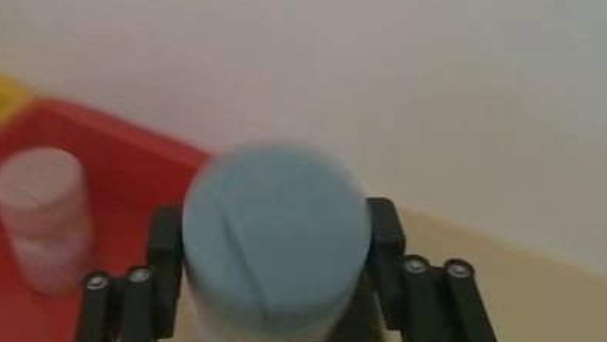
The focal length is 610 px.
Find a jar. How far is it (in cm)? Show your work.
Pixel: (275, 241)
Edges: (275, 144), (275, 339)
Size in the image = 339 − 144 = 195 px
Real size ≈ 5.2 cm
Depth = focal length × real size ÷ size in the image = 610 × 5.2 ÷ 195 = 16.3 cm
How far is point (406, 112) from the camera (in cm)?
31.1
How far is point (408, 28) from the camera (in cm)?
28.5
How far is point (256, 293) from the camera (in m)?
0.15
